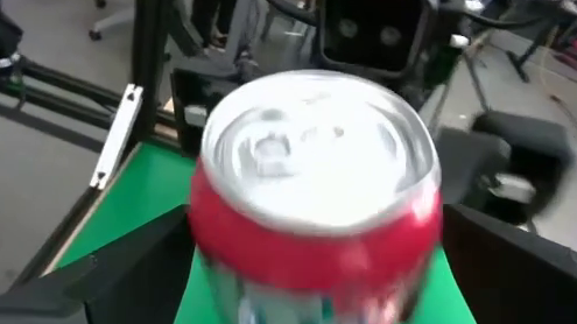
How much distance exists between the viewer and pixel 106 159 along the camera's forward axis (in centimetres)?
52.2

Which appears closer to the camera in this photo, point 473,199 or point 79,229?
point 473,199

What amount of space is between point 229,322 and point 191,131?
123 mm

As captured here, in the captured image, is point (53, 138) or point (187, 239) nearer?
point (187, 239)

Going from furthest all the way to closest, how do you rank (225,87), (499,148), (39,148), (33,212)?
(39,148), (33,212), (225,87), (499,148)

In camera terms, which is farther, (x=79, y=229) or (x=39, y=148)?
(x=39, y=148)

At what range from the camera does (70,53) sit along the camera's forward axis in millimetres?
1969

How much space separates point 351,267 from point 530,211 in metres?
0.13

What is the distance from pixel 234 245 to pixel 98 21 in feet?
8.10

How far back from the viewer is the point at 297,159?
0.288 ft

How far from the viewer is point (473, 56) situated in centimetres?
368.9

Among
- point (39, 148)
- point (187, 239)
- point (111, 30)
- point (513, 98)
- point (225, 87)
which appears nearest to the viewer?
point (187, 239)

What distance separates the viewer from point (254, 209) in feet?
0.26

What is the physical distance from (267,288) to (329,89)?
0.05 metres

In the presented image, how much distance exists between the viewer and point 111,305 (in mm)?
64

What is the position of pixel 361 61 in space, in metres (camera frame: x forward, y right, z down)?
(0.180, 0.035, -0.048)

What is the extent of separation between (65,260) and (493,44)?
4580 millimetres

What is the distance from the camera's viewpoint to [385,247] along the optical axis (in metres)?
0.08

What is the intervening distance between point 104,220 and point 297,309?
0.47m

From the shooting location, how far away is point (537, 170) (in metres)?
0.17

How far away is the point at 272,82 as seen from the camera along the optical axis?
0.10 metres

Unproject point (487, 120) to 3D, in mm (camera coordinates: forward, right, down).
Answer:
(163, 86, -18)

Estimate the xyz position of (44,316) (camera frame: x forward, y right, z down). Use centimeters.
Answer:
(4.9, -3.1, 2.0)
